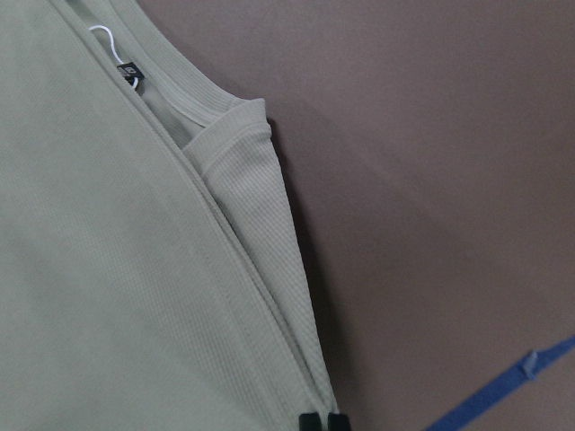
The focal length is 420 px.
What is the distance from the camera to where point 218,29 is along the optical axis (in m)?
0.255

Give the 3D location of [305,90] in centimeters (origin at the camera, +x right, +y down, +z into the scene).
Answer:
(1.0, -7.1, 23.9)

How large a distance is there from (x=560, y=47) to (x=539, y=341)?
14.9 centimetres

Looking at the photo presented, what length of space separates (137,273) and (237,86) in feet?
0.405

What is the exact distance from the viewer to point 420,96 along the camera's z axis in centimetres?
22.4

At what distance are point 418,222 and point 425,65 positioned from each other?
0.280ft

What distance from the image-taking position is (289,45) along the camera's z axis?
0.797ft

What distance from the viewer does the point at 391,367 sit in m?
0.220

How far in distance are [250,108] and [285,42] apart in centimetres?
4.7

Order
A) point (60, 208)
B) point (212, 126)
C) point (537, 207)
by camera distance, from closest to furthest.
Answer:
point (537, 207) < point (212, 126) < point (60, 208)

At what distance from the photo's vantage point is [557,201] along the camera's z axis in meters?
0.206

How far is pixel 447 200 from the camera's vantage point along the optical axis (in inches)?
8.59

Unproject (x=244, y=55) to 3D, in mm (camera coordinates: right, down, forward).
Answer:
(-26, -96, 249)

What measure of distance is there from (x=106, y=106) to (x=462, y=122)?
21.4cm

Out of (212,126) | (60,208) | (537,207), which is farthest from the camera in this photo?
(60,208)

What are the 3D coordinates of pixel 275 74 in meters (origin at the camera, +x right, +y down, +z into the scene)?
(-0.008, -0.082, 0.244)

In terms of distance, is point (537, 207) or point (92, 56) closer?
point (537, 207)

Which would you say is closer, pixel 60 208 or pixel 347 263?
pixel 347 263

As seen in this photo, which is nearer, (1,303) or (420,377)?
(420,377)

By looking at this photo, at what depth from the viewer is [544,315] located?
0.204m

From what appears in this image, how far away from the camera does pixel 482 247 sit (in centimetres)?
21.3

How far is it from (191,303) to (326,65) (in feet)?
0.496

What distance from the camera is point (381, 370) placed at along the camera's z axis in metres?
0.221
